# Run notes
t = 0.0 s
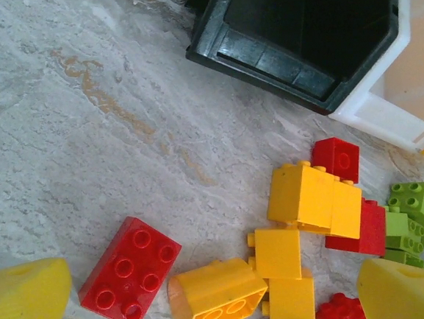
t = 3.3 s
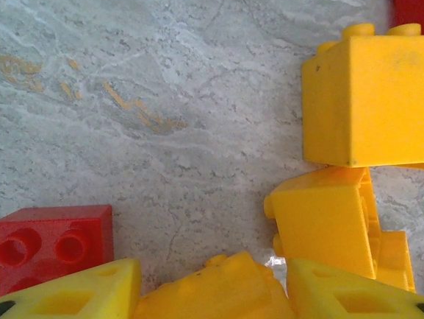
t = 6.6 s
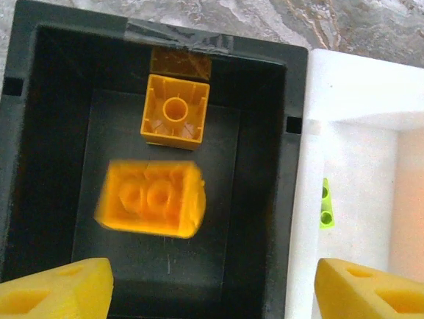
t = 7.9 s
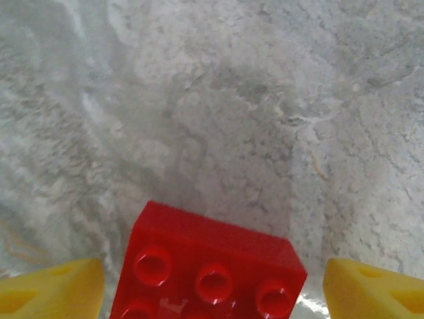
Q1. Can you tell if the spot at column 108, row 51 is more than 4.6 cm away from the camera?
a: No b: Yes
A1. b

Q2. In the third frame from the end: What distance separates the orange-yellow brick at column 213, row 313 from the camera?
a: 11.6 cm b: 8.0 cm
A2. b

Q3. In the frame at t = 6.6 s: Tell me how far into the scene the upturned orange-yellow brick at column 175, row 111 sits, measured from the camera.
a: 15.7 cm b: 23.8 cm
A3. a

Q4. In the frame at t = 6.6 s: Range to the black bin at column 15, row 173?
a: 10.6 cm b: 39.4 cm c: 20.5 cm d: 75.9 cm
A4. a

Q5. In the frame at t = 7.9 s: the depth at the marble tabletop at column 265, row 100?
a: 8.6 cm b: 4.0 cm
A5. a

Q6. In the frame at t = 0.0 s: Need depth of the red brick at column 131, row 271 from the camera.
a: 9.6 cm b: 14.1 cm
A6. b

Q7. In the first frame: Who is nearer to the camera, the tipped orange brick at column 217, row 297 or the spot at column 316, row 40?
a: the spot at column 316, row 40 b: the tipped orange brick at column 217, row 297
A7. b

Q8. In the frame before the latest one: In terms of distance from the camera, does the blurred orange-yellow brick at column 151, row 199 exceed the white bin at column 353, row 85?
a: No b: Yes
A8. b

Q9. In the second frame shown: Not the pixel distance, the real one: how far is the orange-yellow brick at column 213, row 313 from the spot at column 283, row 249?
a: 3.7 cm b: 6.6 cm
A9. a

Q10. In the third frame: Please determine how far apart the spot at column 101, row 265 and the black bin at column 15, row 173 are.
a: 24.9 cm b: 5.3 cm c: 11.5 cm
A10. b

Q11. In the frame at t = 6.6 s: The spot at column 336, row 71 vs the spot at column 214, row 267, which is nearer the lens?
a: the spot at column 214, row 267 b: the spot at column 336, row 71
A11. b

